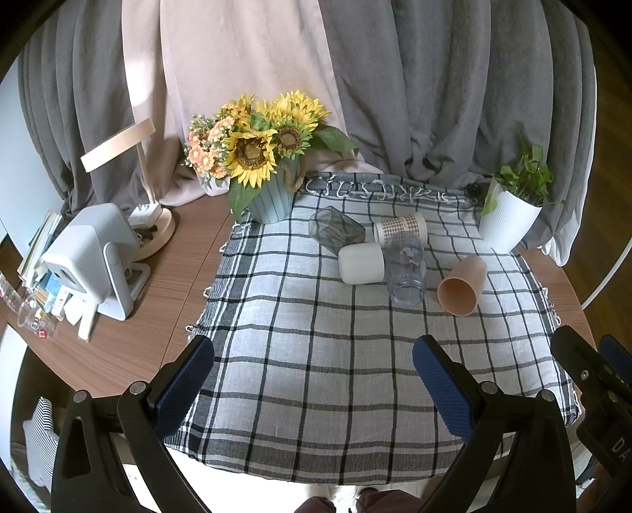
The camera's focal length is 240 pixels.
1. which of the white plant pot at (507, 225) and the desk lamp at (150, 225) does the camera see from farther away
the desk lamp
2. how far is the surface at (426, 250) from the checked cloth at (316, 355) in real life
12.1 in
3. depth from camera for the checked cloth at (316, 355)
12.8 in
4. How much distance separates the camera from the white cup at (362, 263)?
14.5 in
